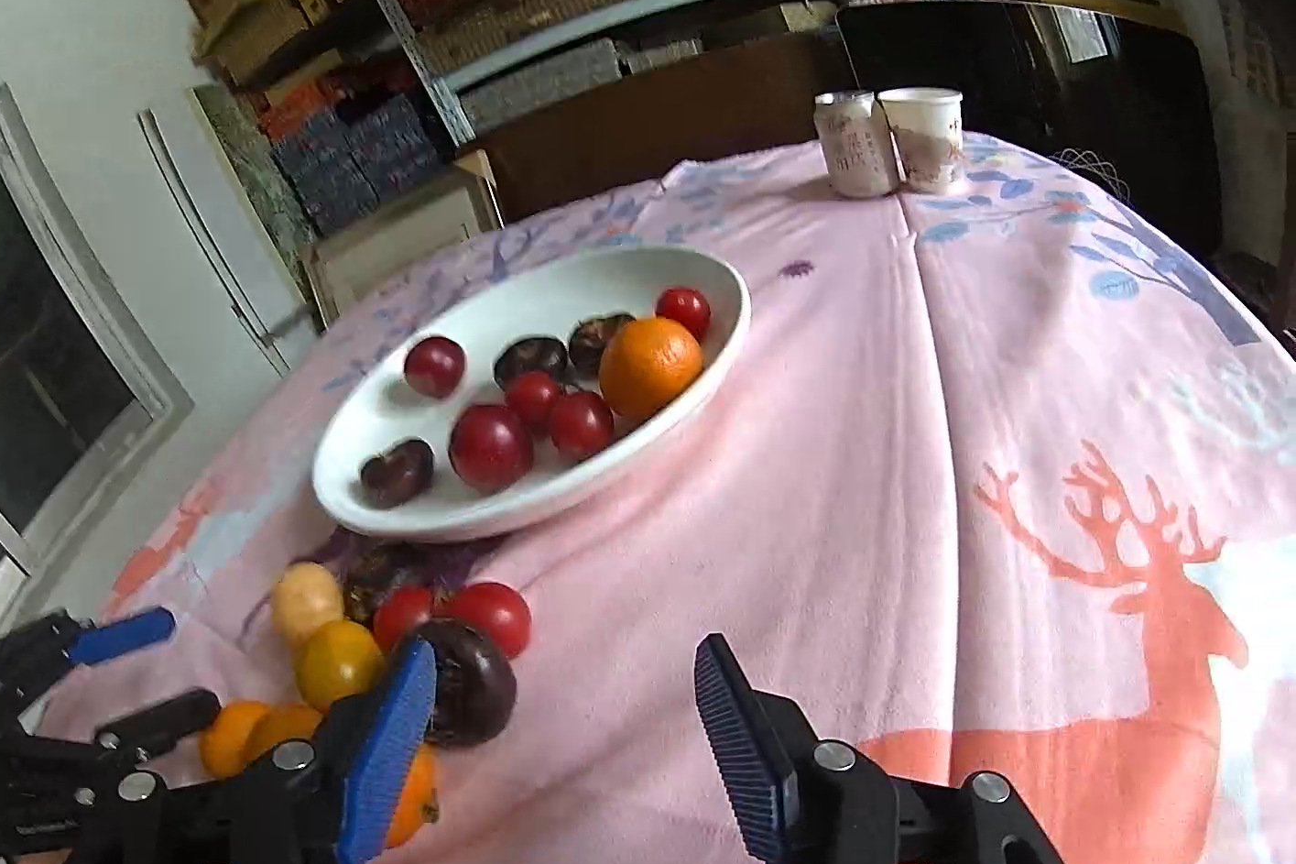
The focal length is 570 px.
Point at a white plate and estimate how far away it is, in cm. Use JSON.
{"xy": [550, 299], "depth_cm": 38.0}
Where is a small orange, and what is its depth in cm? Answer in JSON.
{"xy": [652, 360], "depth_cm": 21.7}
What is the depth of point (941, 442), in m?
0.18
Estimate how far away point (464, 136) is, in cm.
117.1
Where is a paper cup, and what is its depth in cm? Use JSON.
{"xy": [921, 113], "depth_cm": 29.0}
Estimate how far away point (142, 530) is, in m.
1.06
